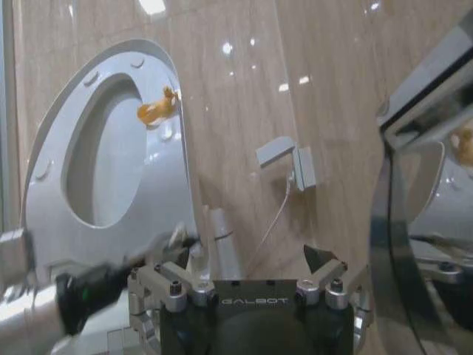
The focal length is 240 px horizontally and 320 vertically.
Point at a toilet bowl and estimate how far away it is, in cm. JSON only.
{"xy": [109, 188], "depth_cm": 57.1}
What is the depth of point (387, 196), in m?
0.11
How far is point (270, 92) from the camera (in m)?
0.77
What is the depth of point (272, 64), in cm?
77.9
